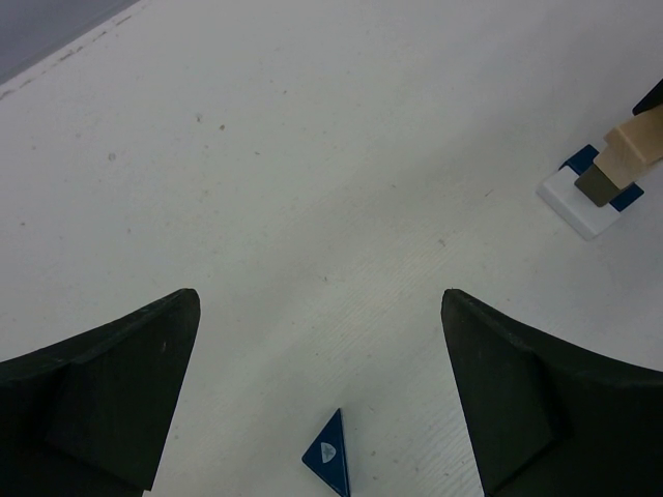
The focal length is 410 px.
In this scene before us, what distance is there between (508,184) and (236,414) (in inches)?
11.53

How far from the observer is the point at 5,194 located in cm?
37.3

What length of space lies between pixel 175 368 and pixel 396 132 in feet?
1.010

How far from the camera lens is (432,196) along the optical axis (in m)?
0.352

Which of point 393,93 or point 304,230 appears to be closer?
point 304,230

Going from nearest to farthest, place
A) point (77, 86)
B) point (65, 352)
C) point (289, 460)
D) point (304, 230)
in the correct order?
point (65, 352)
point (289, 460)
point (304, 230)
point (77, 86)

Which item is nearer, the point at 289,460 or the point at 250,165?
the point at 289,460

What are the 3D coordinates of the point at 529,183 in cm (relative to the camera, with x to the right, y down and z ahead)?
(16.8, -6.0, 35.2)

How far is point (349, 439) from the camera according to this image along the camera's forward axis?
0.951 ft

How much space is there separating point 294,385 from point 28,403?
0.248 metres

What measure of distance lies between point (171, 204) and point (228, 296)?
0.341 feet

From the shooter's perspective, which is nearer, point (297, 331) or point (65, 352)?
point (65, 352)

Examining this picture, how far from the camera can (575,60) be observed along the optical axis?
39.5 centimetres

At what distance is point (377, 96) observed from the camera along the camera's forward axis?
39.1 cm

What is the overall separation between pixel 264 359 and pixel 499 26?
1.317 ft

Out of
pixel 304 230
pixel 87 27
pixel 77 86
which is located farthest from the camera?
pixel 87 27

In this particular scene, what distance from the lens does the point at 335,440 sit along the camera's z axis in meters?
0.268

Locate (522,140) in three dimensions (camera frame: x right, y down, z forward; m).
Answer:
(0.169, -0.102, 0.367)

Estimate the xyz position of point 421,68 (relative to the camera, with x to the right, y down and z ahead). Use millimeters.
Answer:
(83, -182, 400)

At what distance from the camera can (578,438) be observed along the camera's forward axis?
67 mm

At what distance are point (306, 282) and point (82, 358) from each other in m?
0.249

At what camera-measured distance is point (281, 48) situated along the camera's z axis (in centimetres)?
41.7

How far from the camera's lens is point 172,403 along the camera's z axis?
12.7 centimetres
